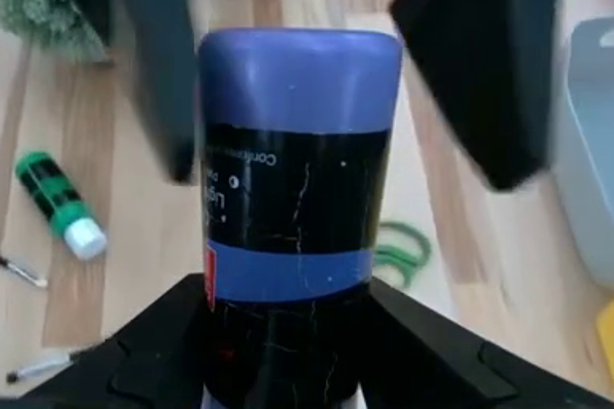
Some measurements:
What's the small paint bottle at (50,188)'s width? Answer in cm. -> Approx. 3.1 centimetres.
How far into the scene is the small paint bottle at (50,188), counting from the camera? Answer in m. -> Approx. 0.409 metres.
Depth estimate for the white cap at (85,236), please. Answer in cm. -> Approx. 39.2 centimetres.
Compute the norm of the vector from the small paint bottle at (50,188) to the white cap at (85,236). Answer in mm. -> Approx. 52 millimetres.
